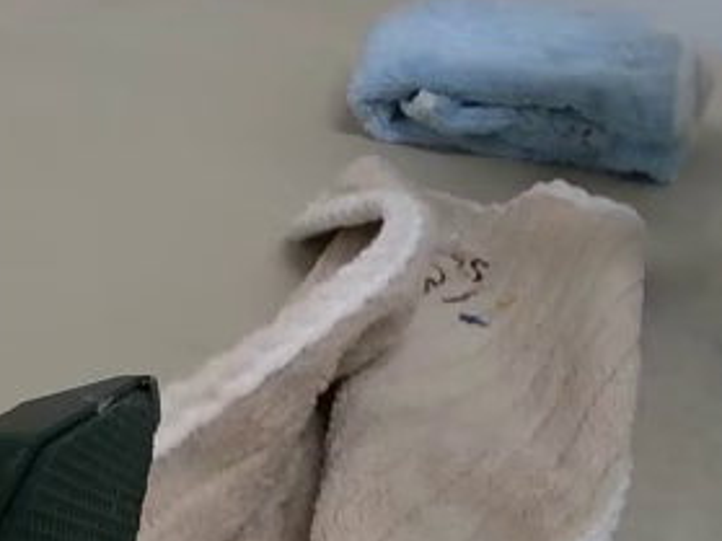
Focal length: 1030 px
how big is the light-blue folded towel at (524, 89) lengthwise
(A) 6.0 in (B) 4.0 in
A
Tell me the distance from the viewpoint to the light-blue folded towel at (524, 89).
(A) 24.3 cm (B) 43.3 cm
B
